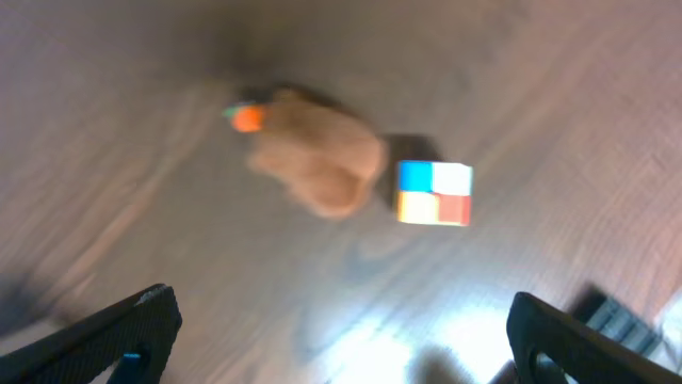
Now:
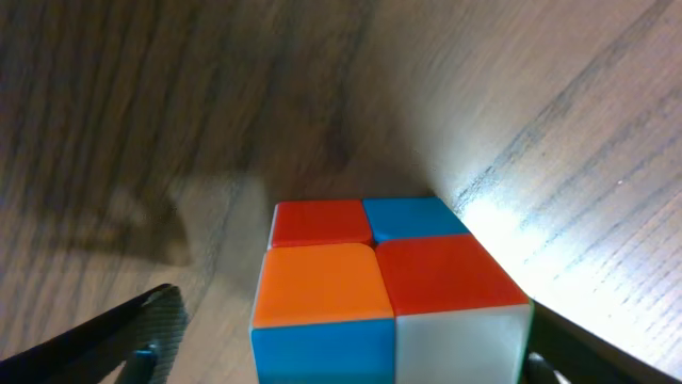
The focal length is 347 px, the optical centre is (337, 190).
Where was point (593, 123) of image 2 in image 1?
[496, 148]
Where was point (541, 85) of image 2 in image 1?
[477, 136]
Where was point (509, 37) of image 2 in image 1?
[466, 122]
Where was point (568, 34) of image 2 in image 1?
[483, 122]
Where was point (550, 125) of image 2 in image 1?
[482, 148]
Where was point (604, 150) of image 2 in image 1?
[502, 158]
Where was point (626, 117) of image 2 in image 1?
[507, 148]
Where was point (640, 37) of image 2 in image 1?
[505, 124]
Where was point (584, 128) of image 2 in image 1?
[493, 150]
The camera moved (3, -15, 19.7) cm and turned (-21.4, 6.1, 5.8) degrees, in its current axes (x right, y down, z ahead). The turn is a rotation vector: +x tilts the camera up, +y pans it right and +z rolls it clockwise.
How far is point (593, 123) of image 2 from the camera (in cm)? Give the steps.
Same point in image 1: (496, 148)
Lens distortion: small
With the camera's turn undone = (496, 148) rotated by (21.4, -6.1, -5.8) degrees = (458, -8)
Disparity in x = 458 − 593 = -135 px
Pixels from centre = 458 − 337 = 121 px
Depth = (focal length × move right − pixels from centre × move ahead) / disparity = (347 × 3 − 121 × 19.7) / (-135) = (1041 − 2383.7) / (-135) = -1342.7 / (-135) = 9.9 cm
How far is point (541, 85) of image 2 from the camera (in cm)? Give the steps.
Same point in image 1: (477, 136)
Lens distortion: small
With the camera's turn undone = (477, 136) rotated by (21.4, -6.1, -5.8) degrees = (439, -21)
Disparity in y = -21 − 85 = -106 px
Pixels from centre = -21 − 190 = -211 px
Depth = (focal length × move down − pixels from centre × move ahead) / disparity = (347 × (-15) − (-211) × 19.7) / (-106) = (-5205 − (-4156.7)) / (-106) = -1048.3 / (-106) = 9.9 cm
